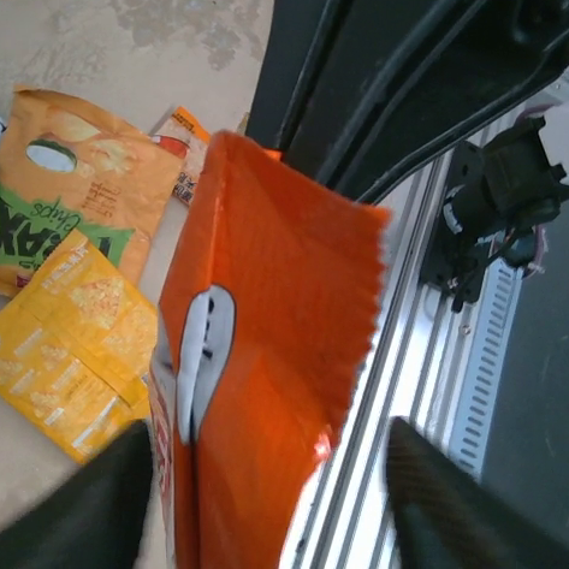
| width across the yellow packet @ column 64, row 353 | 13.6 cm |
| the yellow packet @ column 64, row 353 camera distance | 35.8 cm |
